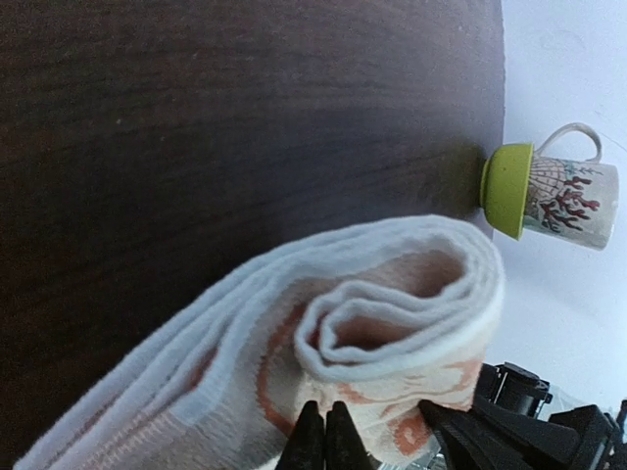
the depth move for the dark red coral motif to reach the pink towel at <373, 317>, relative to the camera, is closer
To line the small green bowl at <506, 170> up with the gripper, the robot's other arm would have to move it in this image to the left.
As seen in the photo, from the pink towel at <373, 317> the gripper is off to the left.
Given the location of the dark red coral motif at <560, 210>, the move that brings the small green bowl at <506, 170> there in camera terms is 2 in right, 2 in down and 1 in back.
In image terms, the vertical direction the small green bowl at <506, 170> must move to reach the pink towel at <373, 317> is down.
